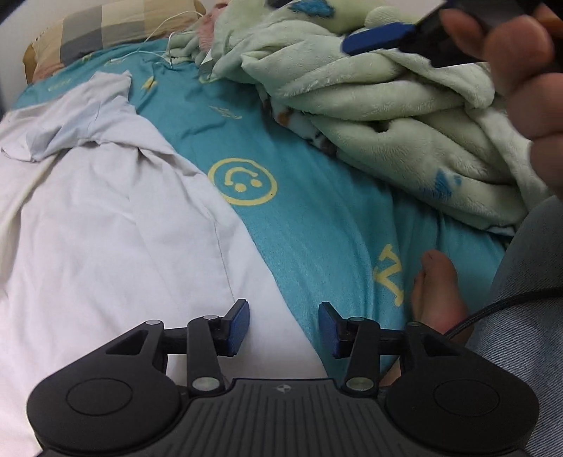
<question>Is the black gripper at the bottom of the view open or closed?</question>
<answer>open</answer>
<question>Depth comparison between the pale lilac-white cotton garment at x=105, y=218 and the heaped pale green fleece blanket at x=404, y=116: which is farther?</question>
<answer>The heaped pale green fleece blanket.</answer>
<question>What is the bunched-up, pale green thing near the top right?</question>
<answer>a blanket</answer>
<question>Estimate how far the heaped pale green fleece blanket at x=404, y=116 lies from the pale lilac-white cotton garment at x=105, y=218 in the physical scene.</question>
<answer>0.318 m.</answer>
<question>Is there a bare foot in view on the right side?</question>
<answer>Yes, part of a bare foot can be seen on the right.</answer>
<question>Report the point-to-point distance between point x=68, y=333 and point x=307, y=65.</question>
<answer>0.324 m.</answer>
